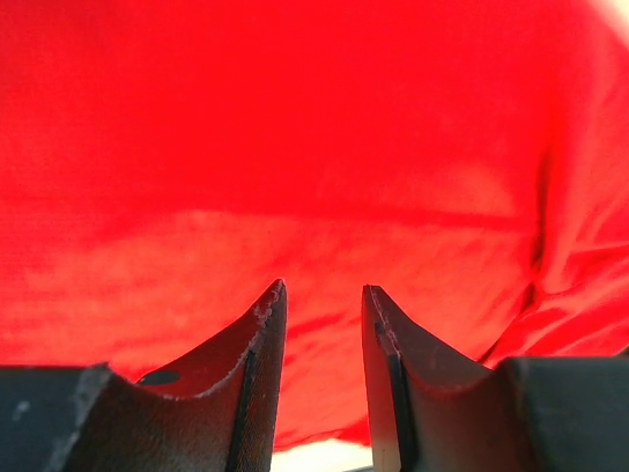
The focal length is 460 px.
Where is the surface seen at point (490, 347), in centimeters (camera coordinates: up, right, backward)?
(-9.2, 14.5, -36.7)

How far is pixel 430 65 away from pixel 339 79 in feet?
0.121

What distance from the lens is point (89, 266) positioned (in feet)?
0.564

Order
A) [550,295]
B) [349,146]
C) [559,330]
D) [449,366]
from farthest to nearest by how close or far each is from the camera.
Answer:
[559,330] > [550,295] > [349,146] > [449,366]

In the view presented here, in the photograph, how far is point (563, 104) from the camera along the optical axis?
207mm

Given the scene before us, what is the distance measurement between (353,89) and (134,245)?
0.325 feet

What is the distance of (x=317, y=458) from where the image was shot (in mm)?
386

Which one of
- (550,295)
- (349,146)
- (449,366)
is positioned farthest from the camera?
(550,295)

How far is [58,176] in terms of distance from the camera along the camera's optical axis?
0.143 meters

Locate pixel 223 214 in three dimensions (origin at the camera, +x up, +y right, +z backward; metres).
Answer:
(0.008, -0.035, -0.178)

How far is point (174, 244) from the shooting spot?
17.9 cm

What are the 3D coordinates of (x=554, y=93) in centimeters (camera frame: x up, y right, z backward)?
(6.5, 10.9, -20.0)

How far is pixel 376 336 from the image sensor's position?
97 millimetres

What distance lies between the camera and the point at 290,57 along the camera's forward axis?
0.145 m

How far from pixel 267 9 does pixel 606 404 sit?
13.3 centimetres

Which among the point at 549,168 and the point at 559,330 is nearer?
the point at 549,168

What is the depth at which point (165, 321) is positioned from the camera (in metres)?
0.206

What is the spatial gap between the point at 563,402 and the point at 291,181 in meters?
0.153

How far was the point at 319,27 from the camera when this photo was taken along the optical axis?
5.58 inches

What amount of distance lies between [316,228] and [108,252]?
83 millimetres

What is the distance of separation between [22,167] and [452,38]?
148 millimetres

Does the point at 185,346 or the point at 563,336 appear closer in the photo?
the point at 185,346

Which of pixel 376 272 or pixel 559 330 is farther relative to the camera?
pixel 559 330
